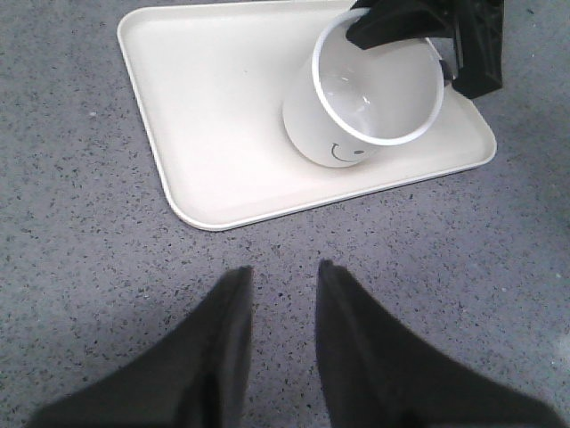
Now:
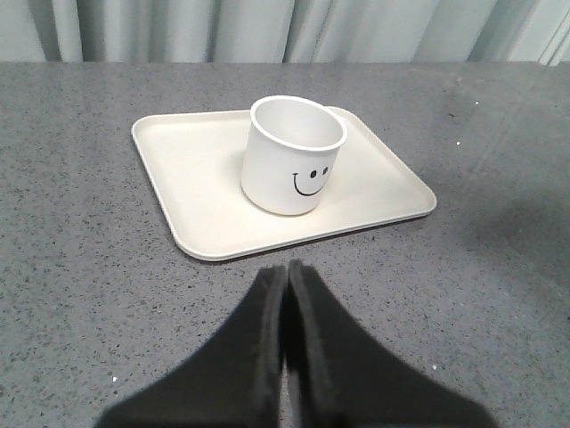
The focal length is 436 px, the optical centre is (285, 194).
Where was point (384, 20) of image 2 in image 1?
out of view
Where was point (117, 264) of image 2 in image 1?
[96, 229]
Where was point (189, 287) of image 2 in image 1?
[183, 263]
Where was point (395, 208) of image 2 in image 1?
[443, 153]
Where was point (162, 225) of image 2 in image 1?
[154, 173]
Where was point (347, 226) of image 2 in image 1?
[382, 184]
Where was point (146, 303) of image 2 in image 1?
[131, 285]
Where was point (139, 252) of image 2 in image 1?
[124, 213]
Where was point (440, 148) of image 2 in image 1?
[510, 62]
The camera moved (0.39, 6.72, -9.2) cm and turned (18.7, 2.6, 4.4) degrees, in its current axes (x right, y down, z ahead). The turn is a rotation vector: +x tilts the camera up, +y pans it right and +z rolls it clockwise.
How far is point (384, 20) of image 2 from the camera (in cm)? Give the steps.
In image 1: out of view, so can't triangulate
Depth by eye ≈ 79.1 cm
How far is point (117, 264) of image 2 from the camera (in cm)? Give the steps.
In image 1: (96, 229)
Lens distortion: small
With the camera's turn undone = (96, 229) rotated by (-18.7, -2.6, -4.4) degrees = (62, 402)
Parallax in y = 402 - 264 = 138 px
Pixels from centre = 402 - 194 = 208 px
Depth = (focal length * move down - pixels from centre * move ahead) / parallax = (436 * 6.72 - 208 * (-9.2)) / 138 = (2929.92 - (-1913.6)) / 138 = 4843.52 / 138 = 35.1 cm
